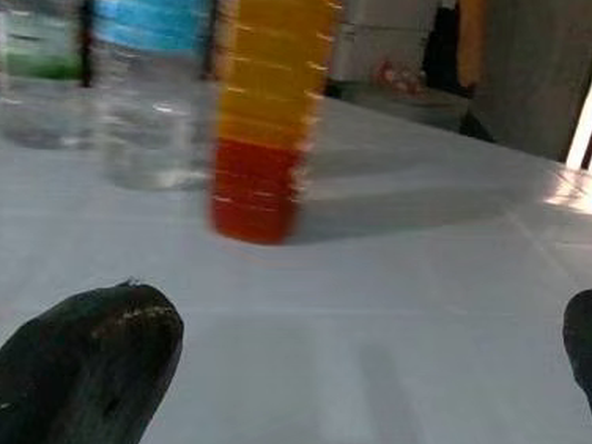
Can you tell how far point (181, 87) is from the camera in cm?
38.0 cm
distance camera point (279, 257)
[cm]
33.3 cm
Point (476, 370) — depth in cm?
25.3 cm
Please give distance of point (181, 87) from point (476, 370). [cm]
23.4 cm
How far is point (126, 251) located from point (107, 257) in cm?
1.2 cm
